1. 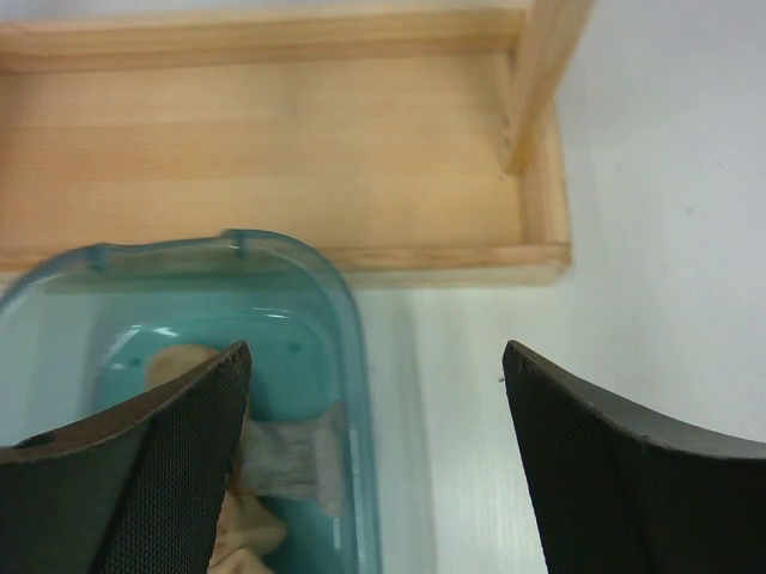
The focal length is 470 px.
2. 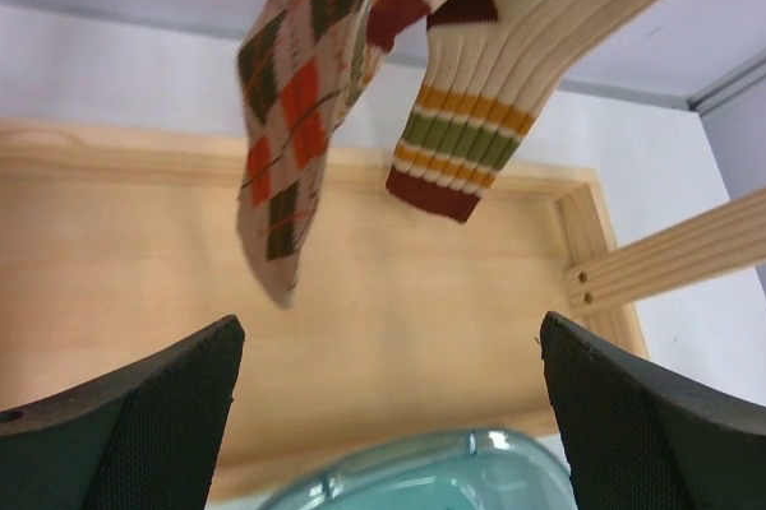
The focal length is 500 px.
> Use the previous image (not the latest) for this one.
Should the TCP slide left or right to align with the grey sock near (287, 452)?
left
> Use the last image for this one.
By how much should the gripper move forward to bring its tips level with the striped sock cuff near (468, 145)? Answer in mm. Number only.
188
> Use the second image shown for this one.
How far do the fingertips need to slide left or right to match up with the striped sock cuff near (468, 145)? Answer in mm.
right 52
